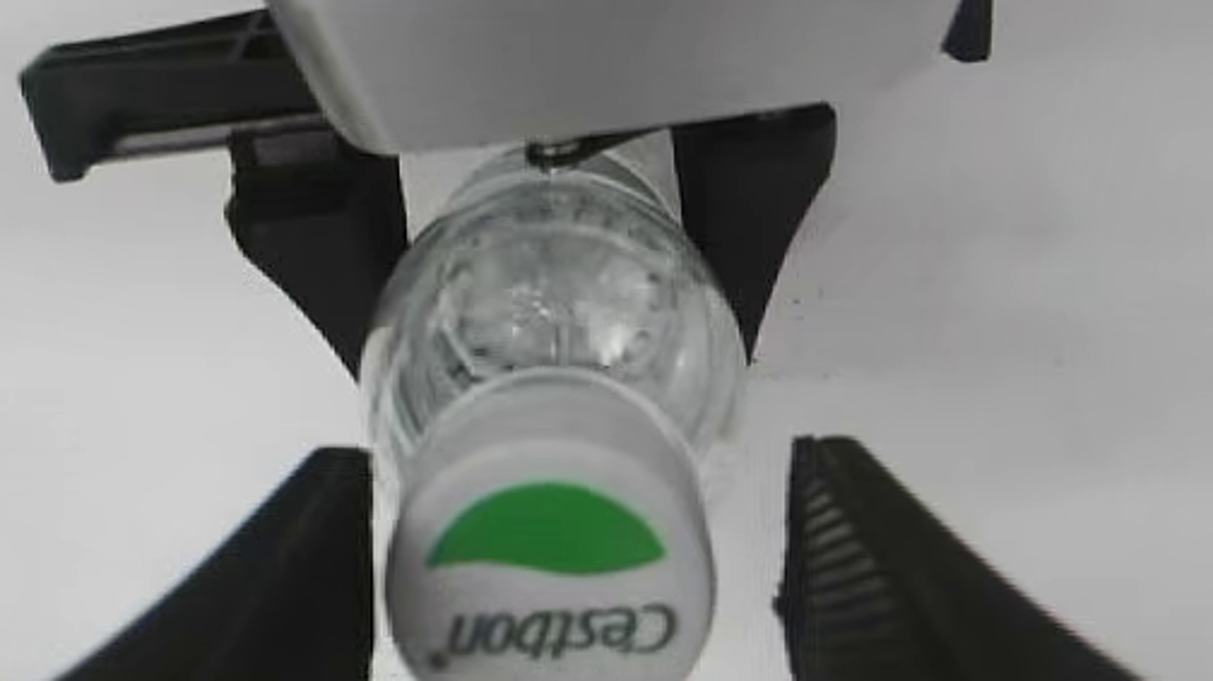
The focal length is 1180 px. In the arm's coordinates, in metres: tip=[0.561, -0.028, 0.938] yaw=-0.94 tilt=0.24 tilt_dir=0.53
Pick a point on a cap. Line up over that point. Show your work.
Cap: pixel (545, 581)
Going straight down, the gripper lands at: (584, 530)
Gap right in the picture ≈ -0.003 m
Gap up in the picture ≈ 0.001 m
Picture right, in the arm's axes = (cos(yaw), sin(yaw)) = (cos(-0.94), sin(-0.94)) = (0.590, -0.808)
Picture up, in the arm's axes = (-sin(yaw), cos(yaw)) = (0.808, 0.590)
Move = gap right × picture right + gap up × picture up = -0.003 × (0.590, -0.808) + 0.001 × (0.808, 0.590) = (-0.001, 0.003) m
Goal = tip + move = (0.561, -0.028) + (-0.001, 0.003) = (0.560, -0.025) m
Length of the move = √((-0.001)² + 0.003²) = 0.003 m
Lined up already (within 0.02 m)? 0.003 < 0.02, so yes
